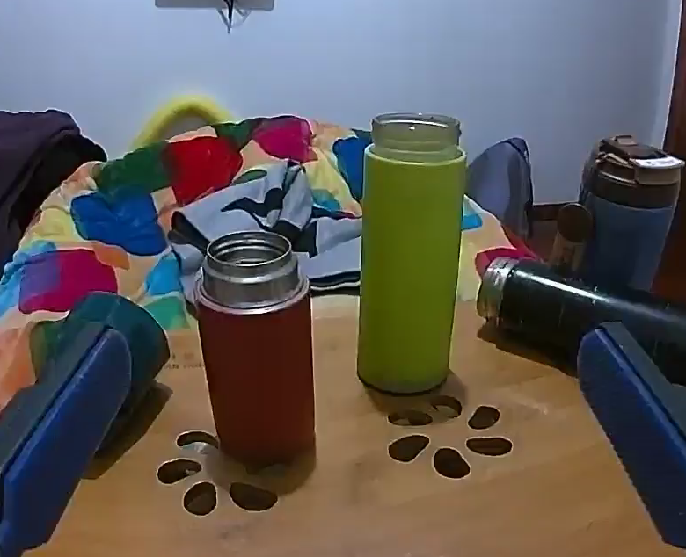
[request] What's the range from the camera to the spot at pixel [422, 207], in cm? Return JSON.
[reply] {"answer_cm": 30.6}
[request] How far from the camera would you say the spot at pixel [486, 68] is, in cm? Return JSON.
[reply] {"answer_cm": 199.1}
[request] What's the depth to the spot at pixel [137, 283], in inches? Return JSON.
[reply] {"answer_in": 29.3}
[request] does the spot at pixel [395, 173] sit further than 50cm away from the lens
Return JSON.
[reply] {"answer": false}
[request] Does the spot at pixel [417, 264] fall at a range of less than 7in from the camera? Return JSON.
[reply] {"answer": false}
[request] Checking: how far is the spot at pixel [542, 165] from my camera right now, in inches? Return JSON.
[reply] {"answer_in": 89.3}
